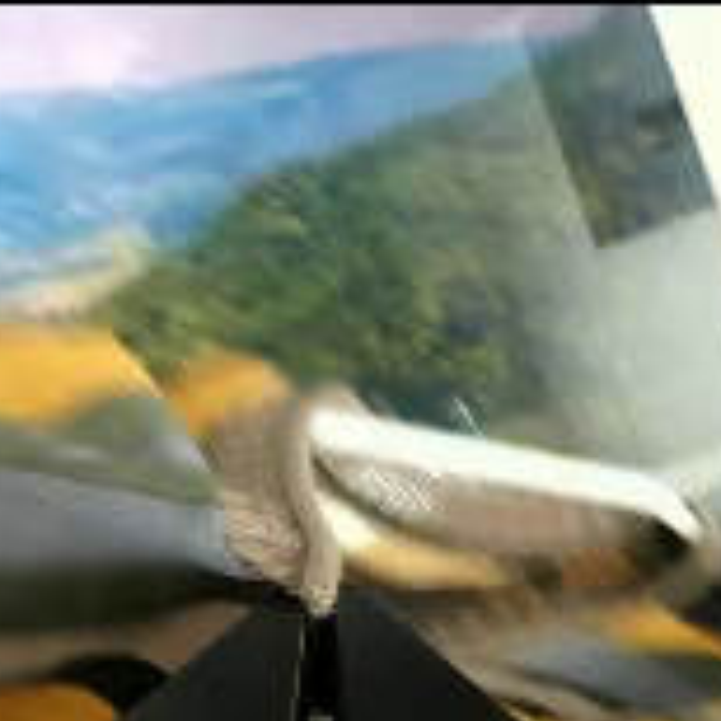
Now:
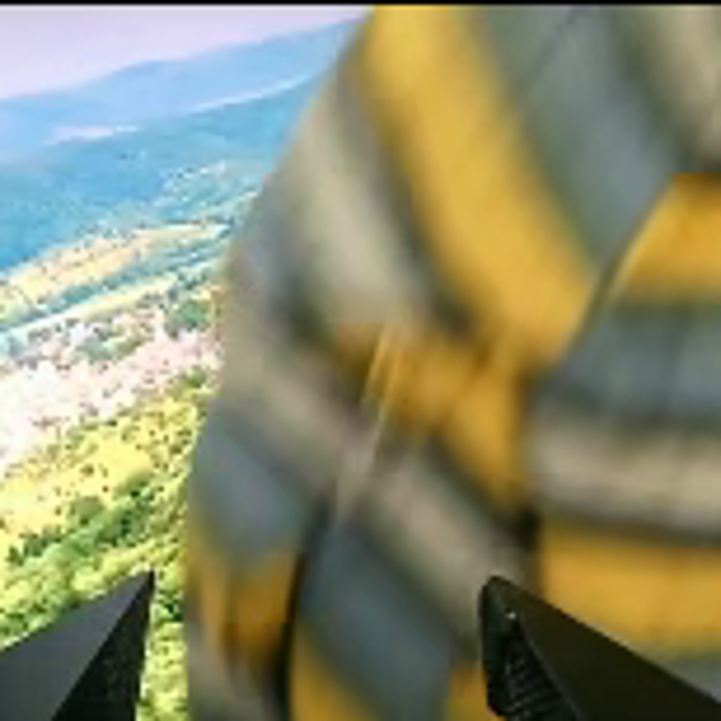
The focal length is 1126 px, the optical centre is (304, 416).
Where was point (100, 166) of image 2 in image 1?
out of view
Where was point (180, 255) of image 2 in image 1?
out of view
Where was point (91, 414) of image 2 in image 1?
out of view
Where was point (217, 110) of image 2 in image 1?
out of view
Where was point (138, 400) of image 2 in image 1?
out of view
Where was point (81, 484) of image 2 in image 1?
out of view
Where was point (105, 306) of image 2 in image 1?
out of view
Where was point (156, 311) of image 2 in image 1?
out of view
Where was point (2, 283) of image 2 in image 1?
out of view
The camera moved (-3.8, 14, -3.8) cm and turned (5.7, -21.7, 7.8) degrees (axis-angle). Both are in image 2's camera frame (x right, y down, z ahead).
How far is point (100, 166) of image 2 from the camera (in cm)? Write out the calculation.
Same point in image 1: out of view, so can't triangulate
Depth ≈ 51.6 cm
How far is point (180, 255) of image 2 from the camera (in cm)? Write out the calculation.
Same point in image 1: out of view, so can't triangulate
Depth ≈ 51.2 cm
